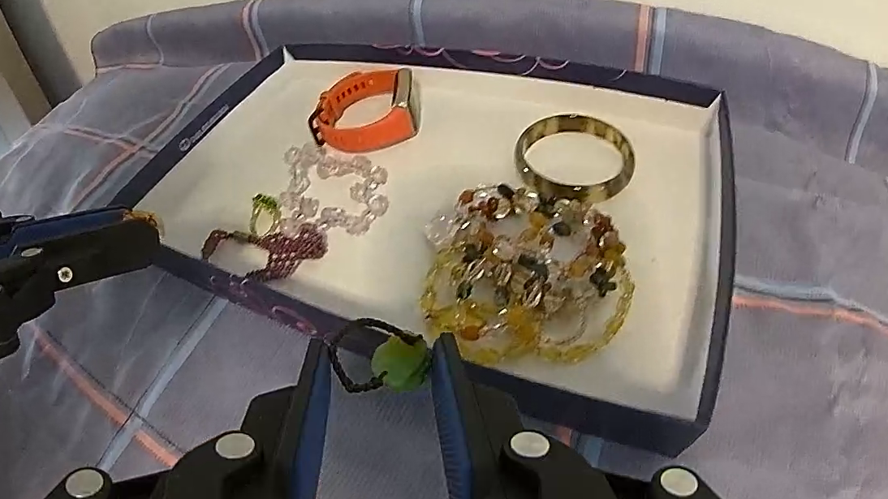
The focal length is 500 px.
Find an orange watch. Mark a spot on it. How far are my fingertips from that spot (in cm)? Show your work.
Where the fingertips would meet: pixel (381, 367), depth ≈ 12.9 cm
Orange watch: pixel (355, 88), depth ≈ 31.1 cm
Ahead = object depth - fingertip depth = 31.1 - 12.9 = 18.2 cm
Right of the fingertips ≈ -1.6 cm
Down from the fingertips ≈ -12.8 cm
Straight-line distance = sqrt(ahead^2 + right^2 + down^2) = sqrt(18.2^2 + (-1.6)^2 + (-12.8)^2) = 22.3 cm
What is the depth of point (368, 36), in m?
0.37
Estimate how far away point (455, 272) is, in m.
0.20
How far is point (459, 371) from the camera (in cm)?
10.3
